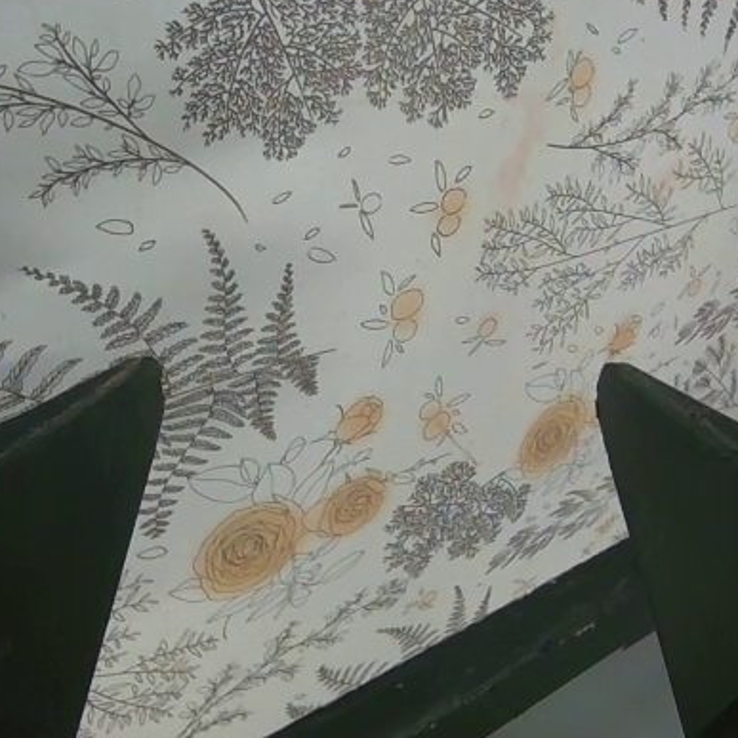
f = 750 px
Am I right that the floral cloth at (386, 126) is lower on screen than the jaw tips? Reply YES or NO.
NO
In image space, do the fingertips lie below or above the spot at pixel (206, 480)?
above
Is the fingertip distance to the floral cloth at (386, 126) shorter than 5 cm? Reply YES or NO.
NO
